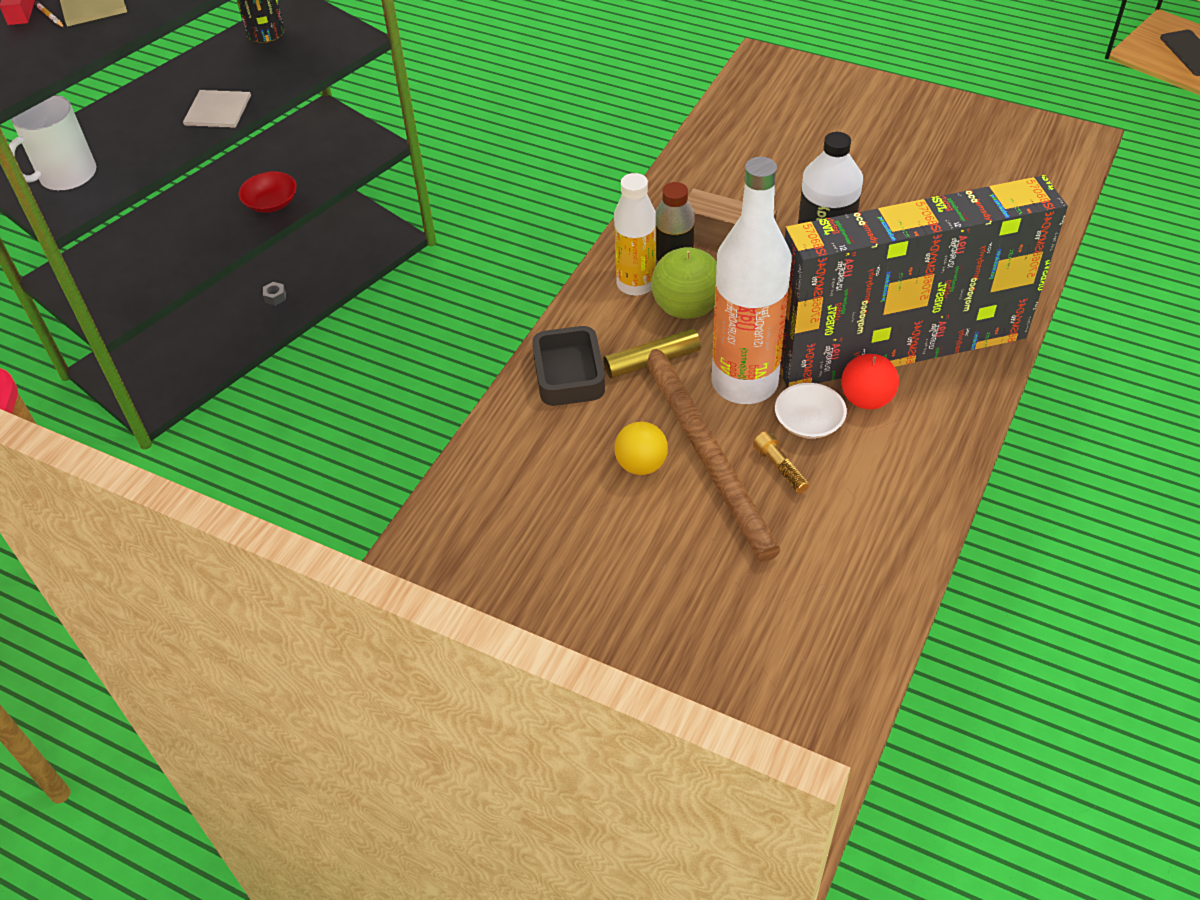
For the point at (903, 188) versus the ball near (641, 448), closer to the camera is the ball near (641, 448).
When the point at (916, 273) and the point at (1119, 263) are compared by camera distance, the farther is the point at (1119, 263).
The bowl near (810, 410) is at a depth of 1.42 m.
